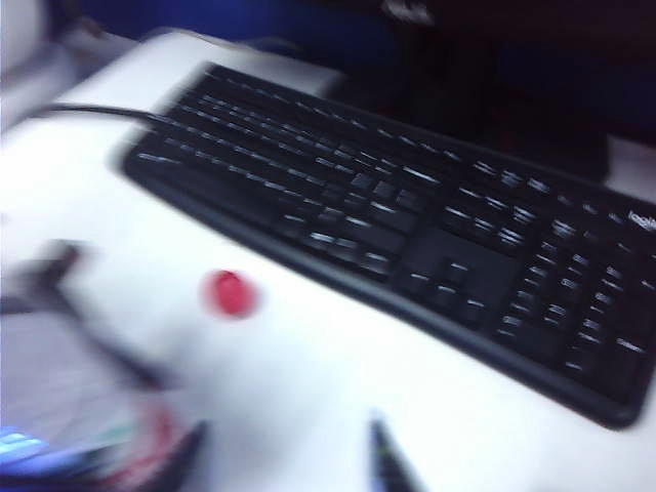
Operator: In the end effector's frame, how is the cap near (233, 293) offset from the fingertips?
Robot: 64 millimetres to the left, then 113 millimetres down, then 191 millimetres forward
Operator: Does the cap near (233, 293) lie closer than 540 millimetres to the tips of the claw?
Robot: Yes
